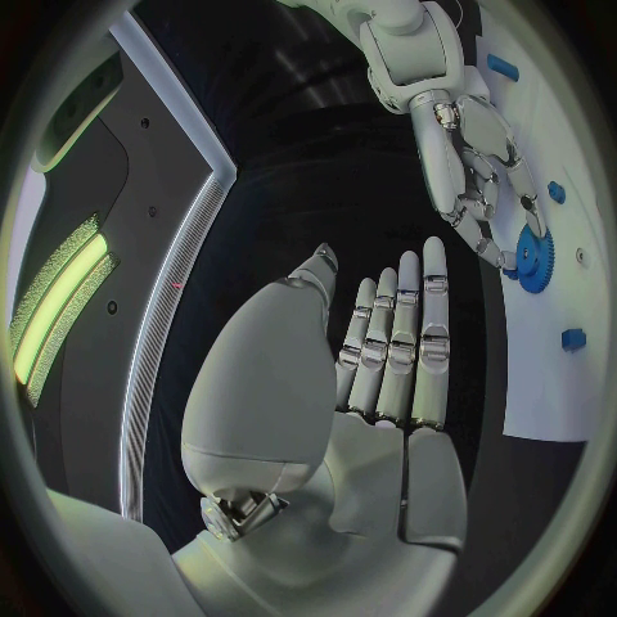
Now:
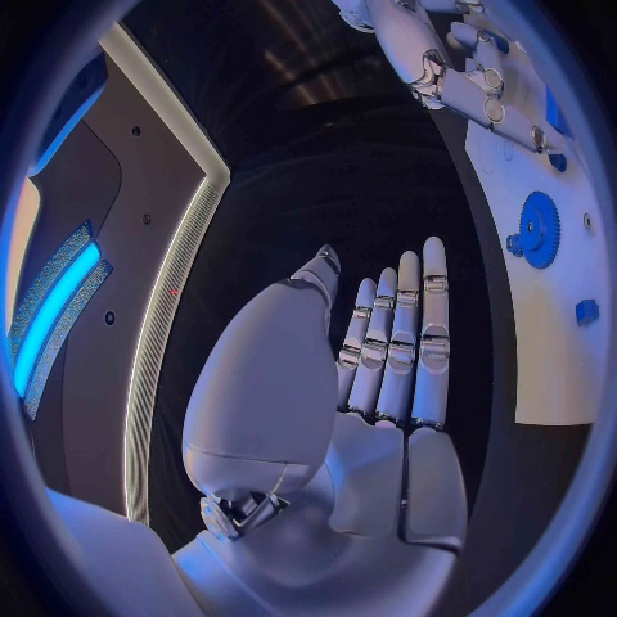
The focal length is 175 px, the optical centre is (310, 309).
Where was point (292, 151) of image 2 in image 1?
[299, 152]
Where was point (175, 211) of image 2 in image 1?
[180, 205]
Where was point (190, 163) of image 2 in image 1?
[198, 159]
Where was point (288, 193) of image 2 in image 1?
[294, 195]
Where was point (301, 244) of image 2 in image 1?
[305, 246]
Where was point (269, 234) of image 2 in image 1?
[273, 234]
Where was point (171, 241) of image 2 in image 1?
[176, 234]
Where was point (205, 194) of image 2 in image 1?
[211, 190]
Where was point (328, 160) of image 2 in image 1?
[334, 164]
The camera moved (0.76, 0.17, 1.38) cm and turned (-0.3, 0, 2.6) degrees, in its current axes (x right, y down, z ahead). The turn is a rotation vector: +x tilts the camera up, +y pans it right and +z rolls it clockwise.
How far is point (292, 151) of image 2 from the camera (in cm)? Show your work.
Match in image 1: (299, 152)
Lens distortion: too large to triangulate
Estimated depth ≈ 115.8 cm
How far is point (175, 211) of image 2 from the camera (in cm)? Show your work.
Match in image 1: (180, 205)
Lens distortion: too large to triangulate
Estimated depth ≈ 109.0 cm
